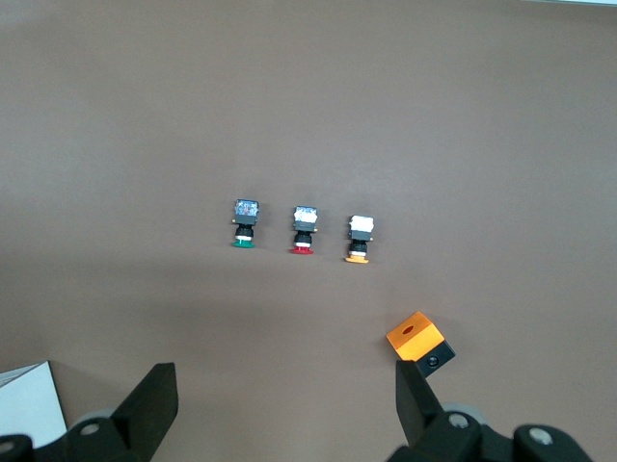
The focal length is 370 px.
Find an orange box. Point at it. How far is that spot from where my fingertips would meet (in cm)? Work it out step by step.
Where the fingertips would meet: pixel (286, 368), depth ≈ 16.4 cm
Orange box: pixel (416, 336), depth ≈ 57.3 cm
Ahead = object depth − fingertip depth = 57.3 − 16.4 = 40.9 cm
Right of the fingertips ≈ 17.4 cm
Down from the fingertips ≈ 10.1 cm
Straight-line distance = √(ahead² + right² + down²) = √(40.9² + 17.4² + 10.1²) = 45.6 cm
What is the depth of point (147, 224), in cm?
63.6
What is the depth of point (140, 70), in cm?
62.3
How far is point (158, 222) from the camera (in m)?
0.636
